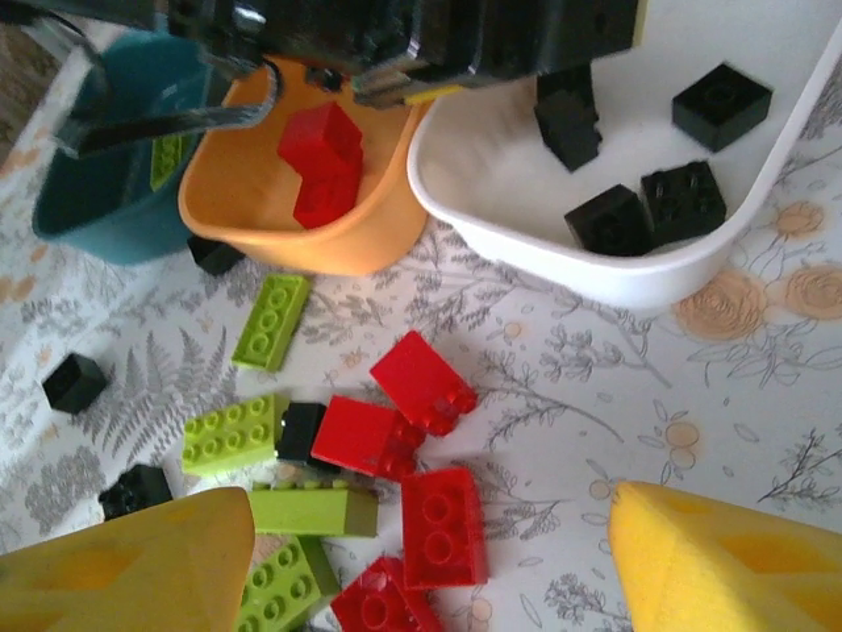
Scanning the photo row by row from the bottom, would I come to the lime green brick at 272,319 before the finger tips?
No.
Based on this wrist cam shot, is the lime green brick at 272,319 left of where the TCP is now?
yes
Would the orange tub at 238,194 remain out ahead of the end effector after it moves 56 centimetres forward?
no
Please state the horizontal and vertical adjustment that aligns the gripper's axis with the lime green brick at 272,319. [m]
The in-plane displacement from the gripper axis to the lime green brick at 272,319 amounts to 0.098 metres left and 0.071 metres down.
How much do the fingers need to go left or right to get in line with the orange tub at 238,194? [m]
Measured left/right from the fingertips, the orange tub at 238,194 sits 0.131 metres left.
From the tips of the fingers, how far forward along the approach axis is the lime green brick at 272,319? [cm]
The axial distance from the jaws to the lime green brick at 272,319 is 23.1 centimetres.
